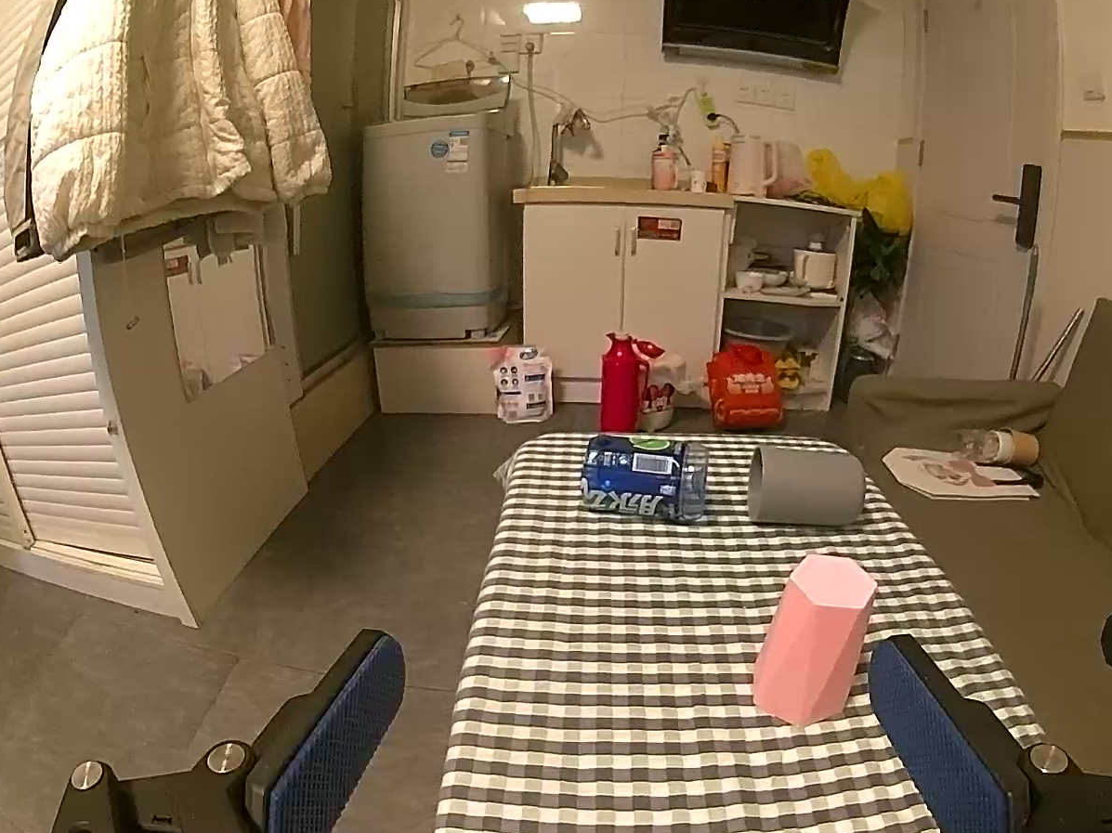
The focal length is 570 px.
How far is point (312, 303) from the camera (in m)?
1.521
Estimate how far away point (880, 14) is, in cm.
166.0
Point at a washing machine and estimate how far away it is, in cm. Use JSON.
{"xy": [436, 172], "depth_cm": 160.2}
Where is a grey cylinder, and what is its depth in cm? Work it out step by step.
Pixel: (792, 487)
Edge pixels: (805, 524), (808, 451)
Size in pixels = √((808 − 805)² + (524 − 451)²) = 73 px
Physical size ≈ 6.7 cm
Distance = focal length × physical size ÷ size in pixels = 570 × 6.7 ÷ 73 = 52.3 cm
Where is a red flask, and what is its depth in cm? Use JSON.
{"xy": [621, 373], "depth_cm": 170.0}
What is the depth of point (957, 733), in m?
0.072
